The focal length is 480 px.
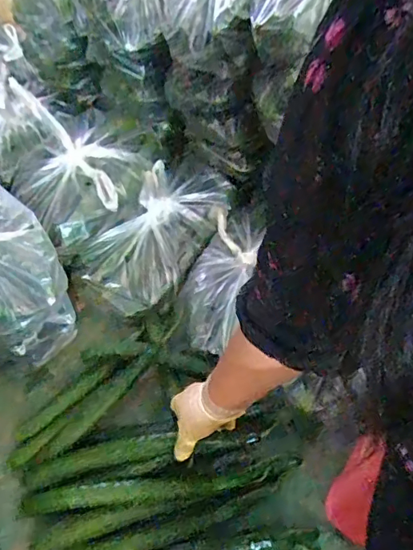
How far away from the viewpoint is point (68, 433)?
27.85 inches

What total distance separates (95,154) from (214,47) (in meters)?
0.28

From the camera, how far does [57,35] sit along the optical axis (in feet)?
3.45

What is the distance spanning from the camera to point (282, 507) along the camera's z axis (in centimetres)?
66.7

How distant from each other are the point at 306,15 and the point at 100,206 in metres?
0.44

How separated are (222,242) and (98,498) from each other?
47.4 centimetres

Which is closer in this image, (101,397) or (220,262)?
(101,397)

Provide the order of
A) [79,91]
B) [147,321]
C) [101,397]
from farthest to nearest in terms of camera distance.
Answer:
[79,91] > [147,321] > [101,397]

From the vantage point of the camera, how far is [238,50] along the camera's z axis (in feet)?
2.75

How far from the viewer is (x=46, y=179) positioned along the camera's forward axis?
2.904 feet

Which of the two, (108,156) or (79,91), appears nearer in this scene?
(108,156)

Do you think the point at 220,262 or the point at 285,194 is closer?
the point at 220,262

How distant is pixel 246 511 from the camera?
661mm

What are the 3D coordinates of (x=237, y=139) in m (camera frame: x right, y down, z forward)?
(0.058, -0.257, 0.969)

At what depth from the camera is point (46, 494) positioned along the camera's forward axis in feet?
2.10

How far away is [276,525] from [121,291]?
18.19 inches

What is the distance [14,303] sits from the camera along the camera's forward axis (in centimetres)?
70.4

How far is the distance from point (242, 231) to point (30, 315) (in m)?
0.42

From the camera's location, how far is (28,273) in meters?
0.73

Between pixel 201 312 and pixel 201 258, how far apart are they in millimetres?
107

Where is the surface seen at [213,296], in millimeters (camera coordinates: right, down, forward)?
(10, 40, 824)

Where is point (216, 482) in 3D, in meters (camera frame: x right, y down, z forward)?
(0.014, 0.301, 0.669)

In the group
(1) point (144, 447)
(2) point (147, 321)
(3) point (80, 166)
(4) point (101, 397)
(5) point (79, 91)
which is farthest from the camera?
(5) point (79, 91)
